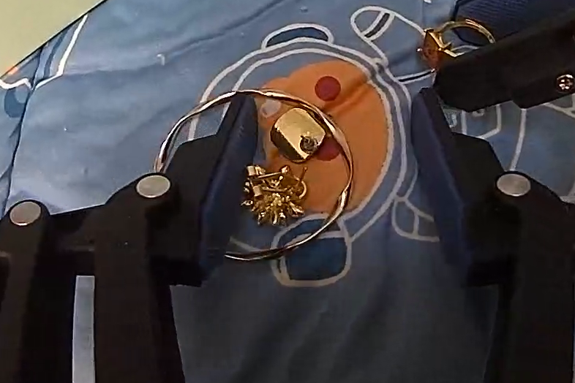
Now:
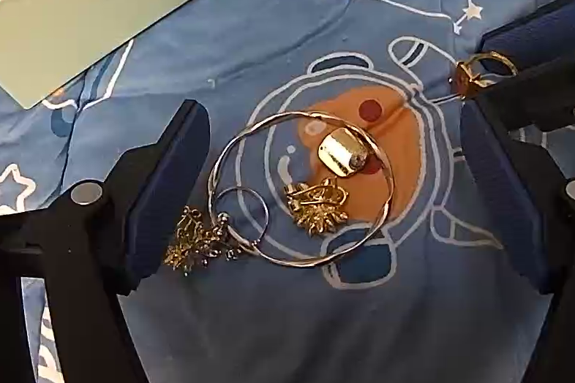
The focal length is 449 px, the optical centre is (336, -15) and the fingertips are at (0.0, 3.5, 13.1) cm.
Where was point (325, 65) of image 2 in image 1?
[282, 38]
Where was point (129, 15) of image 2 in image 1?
out of view
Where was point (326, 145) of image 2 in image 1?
[281, 126]
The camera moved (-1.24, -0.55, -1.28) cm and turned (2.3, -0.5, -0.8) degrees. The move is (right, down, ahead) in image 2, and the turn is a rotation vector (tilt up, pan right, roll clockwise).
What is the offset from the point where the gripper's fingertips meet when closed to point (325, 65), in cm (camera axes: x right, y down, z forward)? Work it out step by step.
Same point in image 1: (282, 38)
Lens distortion: small
Without the rotation = (282, 38) rotated by (-2.3, 0.5, 0.8) degrees = (285, 56)
Parallax in x = 285 − 325 = -40 px
Pixels from centre = 285 − 336 = -51 px
Depth = (focal length × move right − pixels from centre × move ahead) / parallax = (449 × (-1.24) − (-51) × (-1.28)) / (-40) = (-556.76 − 65.28) / (-40) = -622.04 / (-40) = 15.6 cm
Right of the camera = (x − centre x) × depth / focal length = (325 − 336) × 15.6 / 449 = -0.4 cm
Down from the camera = (y − centre y) × depth / focal length = (65 − (-15)) × 15.6 / 449 = 2.8 cm
Offset = (right, down, depth) − fingertips = (-0.4, 2.8, 15.6) − (0.0, 3.5, 13.1) = (-0.4, -0.7, 2.5) cm
Between the fingers? no
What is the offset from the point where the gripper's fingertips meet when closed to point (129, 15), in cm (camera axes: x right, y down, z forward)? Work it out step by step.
Same point in image 1: out of view, so can't triangulate
Depth by eye ≈ 15.8 cm
Right of the camera ≈ -7.9 cm
Down from the camera ≈ 1.1 cm
Offset = (right, down, depth) − fingertips = (-7.9, 1.1, 15.8) − (0.0, 3.5, 13.1) = (-7.9, -2.4, 2.7) cm
Between the fingers? no
